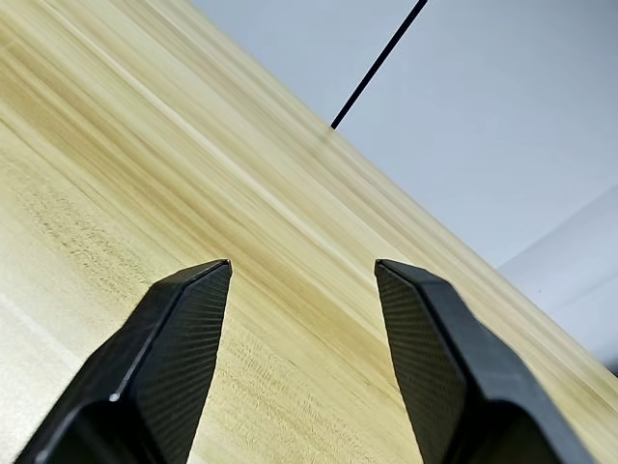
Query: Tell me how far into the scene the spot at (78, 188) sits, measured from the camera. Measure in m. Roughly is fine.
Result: Approximately 0.17 m.
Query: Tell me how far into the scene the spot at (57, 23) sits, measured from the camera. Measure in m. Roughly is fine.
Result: Approximately 0.28 m.
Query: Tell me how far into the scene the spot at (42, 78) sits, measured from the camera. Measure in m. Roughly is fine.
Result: Approximately 0.21 m.
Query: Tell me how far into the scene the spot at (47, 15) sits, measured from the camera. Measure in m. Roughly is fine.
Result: Approximately 0.28 m.
